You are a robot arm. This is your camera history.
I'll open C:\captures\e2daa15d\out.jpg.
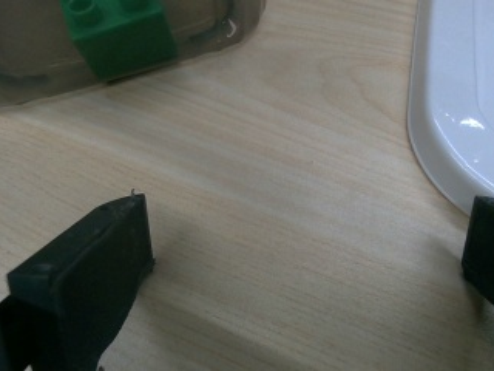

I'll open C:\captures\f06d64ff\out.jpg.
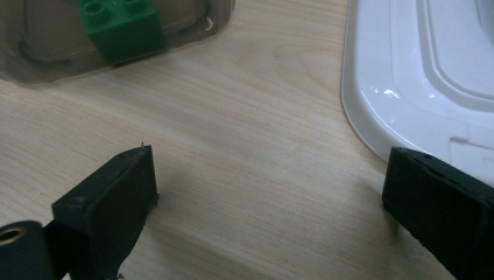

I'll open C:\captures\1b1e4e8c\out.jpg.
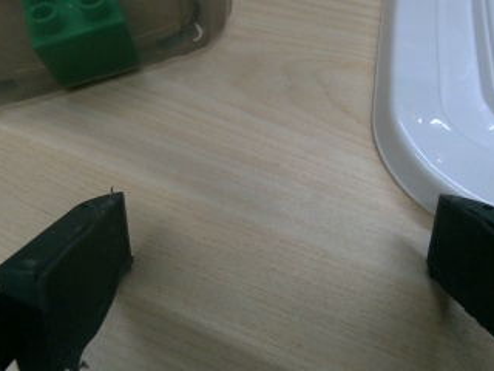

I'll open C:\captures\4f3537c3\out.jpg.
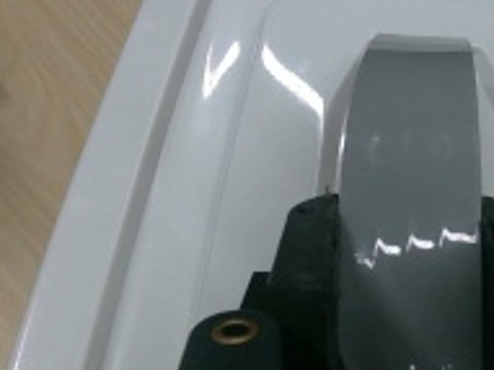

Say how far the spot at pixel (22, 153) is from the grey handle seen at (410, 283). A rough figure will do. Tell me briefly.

That's roughly 11 inches.

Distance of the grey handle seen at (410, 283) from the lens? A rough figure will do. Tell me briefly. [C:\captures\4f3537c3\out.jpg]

I'd say 4 inches.

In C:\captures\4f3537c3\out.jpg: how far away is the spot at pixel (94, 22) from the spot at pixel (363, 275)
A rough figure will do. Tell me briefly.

Just about 12 inches.

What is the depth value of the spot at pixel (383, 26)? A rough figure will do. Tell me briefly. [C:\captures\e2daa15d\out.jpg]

Its depth is about 5 inches.

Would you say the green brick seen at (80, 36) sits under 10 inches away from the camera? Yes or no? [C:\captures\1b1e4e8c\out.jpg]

Yes

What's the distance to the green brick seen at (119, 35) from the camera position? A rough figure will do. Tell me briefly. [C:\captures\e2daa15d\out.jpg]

The camera is 5 inches from the green brick seen at (119, 35).

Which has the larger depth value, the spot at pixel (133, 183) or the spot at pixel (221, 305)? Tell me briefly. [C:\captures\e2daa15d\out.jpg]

The spot at pixel (133, 183) is deeper.

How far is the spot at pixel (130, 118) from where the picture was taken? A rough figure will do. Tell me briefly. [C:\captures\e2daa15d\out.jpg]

The depth is 5 inches.

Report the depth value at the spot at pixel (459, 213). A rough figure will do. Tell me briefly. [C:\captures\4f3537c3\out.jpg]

Approximately 4 inches.

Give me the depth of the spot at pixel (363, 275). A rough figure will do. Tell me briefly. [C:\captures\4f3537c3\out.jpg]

It's 4 inches away.

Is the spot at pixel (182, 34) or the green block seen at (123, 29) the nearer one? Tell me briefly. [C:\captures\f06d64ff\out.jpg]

The green block seen at (123, 29) is closer.

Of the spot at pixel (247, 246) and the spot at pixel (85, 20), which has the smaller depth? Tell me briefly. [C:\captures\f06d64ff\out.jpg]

The closer one is the spot at pixel (247, 246).

